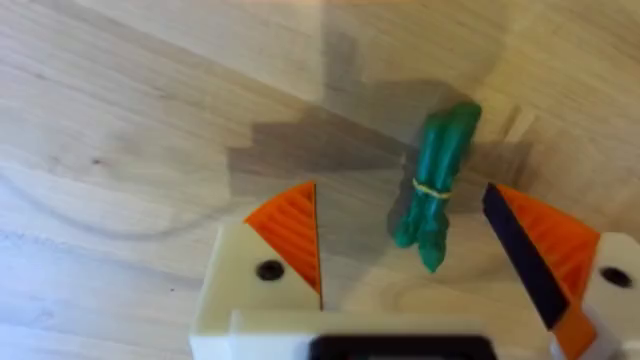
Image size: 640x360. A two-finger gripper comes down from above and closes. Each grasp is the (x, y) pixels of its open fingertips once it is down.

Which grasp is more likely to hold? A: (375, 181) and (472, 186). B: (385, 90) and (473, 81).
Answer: A

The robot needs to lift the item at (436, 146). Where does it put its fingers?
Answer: [[391, 181], [457, 183]]

